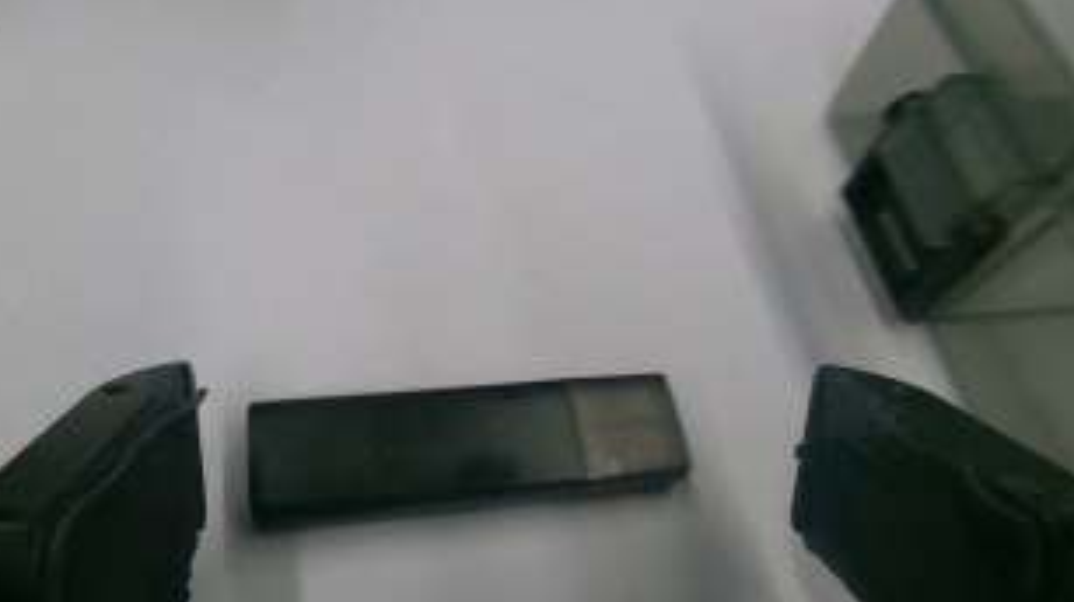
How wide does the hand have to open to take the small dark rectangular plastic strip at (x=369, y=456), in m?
0.016 metres.
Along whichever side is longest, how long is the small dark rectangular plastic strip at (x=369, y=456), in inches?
2.4 inches.
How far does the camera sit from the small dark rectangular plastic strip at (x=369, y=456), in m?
0.105 metres.
